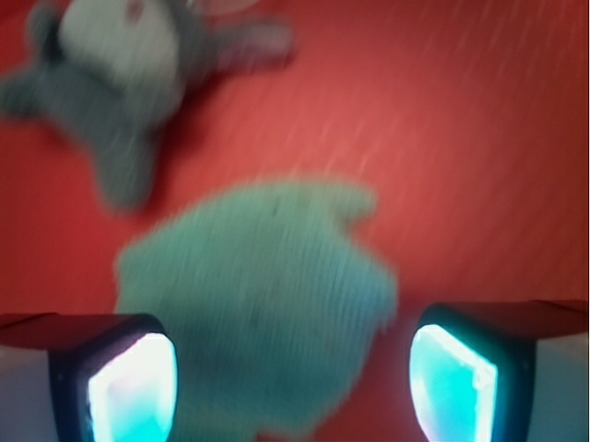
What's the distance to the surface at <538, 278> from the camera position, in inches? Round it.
Somewhere near 4 inches.

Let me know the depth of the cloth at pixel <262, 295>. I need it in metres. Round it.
Approximately 0.10 metres.

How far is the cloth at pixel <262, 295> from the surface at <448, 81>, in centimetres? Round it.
Looks like 9 centimetres.

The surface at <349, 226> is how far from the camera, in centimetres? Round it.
Roughly 10 centimetres.

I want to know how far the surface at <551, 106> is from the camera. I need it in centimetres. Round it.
Around 9 centimetres.

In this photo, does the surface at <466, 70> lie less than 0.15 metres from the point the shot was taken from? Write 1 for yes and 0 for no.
1

